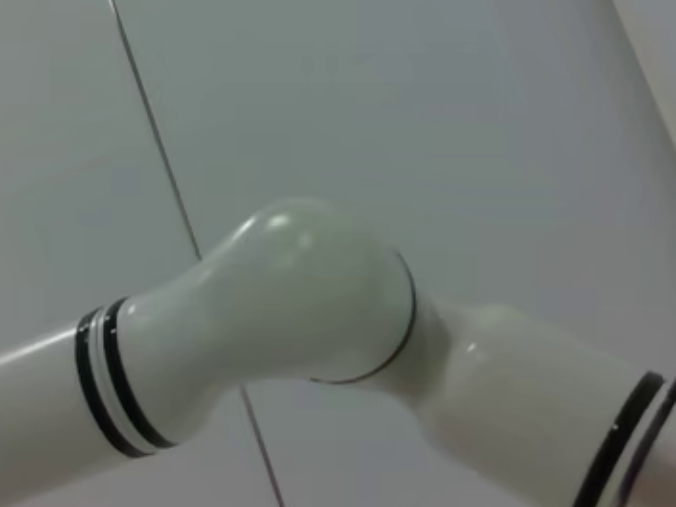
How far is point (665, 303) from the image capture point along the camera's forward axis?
88.0 centimetres

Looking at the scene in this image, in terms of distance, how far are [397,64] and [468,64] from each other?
0.174 feet

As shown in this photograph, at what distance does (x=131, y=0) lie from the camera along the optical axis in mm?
853

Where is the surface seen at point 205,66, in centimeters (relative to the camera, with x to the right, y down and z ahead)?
(-9.8, -14.0, 85.6)

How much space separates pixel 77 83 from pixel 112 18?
0.182 ft

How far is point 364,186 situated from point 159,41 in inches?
7.40

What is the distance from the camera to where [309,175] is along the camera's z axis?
858 mm

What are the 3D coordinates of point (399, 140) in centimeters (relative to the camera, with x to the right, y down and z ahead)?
(4.6, -8.4, 86.6)

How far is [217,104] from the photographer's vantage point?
85.4 cm

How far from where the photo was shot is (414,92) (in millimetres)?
869

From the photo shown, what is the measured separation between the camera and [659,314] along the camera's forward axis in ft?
2.883

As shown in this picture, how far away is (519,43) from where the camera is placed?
0.881 m

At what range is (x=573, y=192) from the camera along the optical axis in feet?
2.877

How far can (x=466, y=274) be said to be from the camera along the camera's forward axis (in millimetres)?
865

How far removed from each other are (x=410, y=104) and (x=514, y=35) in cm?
9.5

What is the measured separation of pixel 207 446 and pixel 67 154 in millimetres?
237

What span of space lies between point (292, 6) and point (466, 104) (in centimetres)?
15.0

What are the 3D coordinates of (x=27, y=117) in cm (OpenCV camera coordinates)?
(-22.8, -10.0, 83.7)
